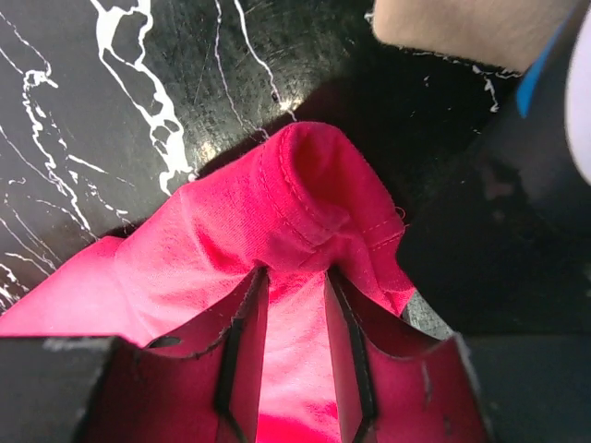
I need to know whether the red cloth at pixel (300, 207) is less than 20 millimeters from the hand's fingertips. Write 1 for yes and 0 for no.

0

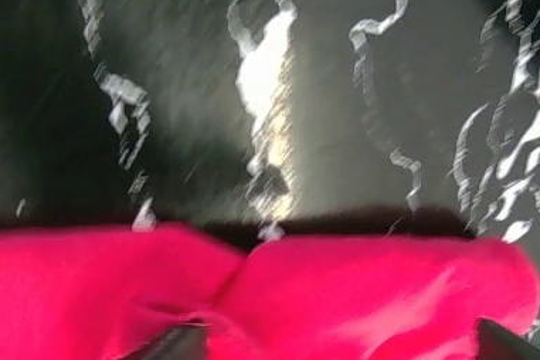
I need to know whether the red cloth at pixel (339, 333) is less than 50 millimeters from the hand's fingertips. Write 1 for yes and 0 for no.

1

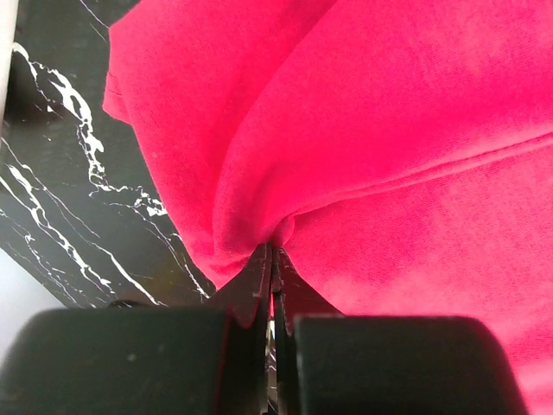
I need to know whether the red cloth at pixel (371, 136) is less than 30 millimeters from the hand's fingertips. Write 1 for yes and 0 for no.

0

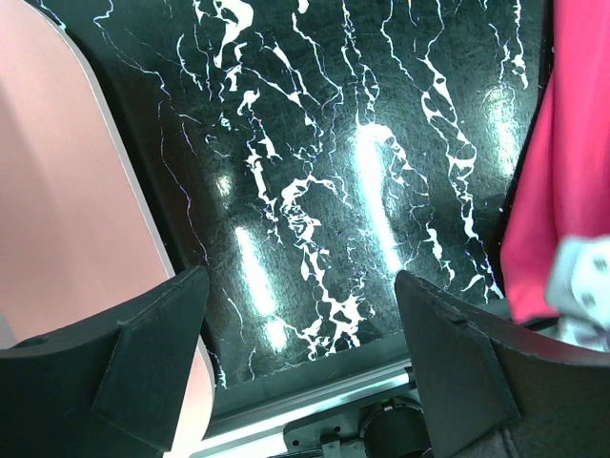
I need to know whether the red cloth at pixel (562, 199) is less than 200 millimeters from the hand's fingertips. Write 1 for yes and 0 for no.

0

